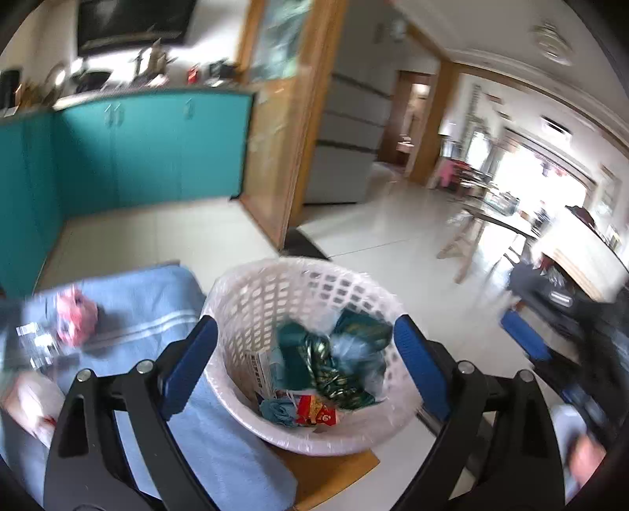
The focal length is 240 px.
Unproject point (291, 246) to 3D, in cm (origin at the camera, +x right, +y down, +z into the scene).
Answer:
(-7.0, -3.5, 128.0)

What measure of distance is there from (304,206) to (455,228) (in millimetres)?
1635

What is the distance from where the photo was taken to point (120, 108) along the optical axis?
0.841m

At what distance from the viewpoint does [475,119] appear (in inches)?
130.18

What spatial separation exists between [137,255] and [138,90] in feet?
2.948

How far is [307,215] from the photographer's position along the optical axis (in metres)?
1.641

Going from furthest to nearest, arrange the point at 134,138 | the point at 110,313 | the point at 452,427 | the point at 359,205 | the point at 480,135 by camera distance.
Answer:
the point at 480,135 > the point at 359,205 > the point at 134,138 > the point at 110,313 > the point at 452,427

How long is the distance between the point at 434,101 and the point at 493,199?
7.071ft

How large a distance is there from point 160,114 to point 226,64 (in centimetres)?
67.1

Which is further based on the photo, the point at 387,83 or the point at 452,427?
the point at 387,83

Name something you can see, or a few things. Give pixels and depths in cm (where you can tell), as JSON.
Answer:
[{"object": "pink wrapper", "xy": [75, 320]}, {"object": "basket", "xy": [252, 291], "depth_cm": 33.8}, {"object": "blue cloth", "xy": [157, 311], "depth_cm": 28.1}]

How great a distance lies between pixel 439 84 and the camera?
278.8cm

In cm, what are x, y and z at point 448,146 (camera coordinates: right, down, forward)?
(246.9, -183.9, 331.1)

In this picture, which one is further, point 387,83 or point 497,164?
point 497,164

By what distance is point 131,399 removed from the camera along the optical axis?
0.169 feet

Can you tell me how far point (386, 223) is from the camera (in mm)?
1838

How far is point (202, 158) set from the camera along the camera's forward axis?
4.307ft

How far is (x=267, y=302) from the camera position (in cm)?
37.4
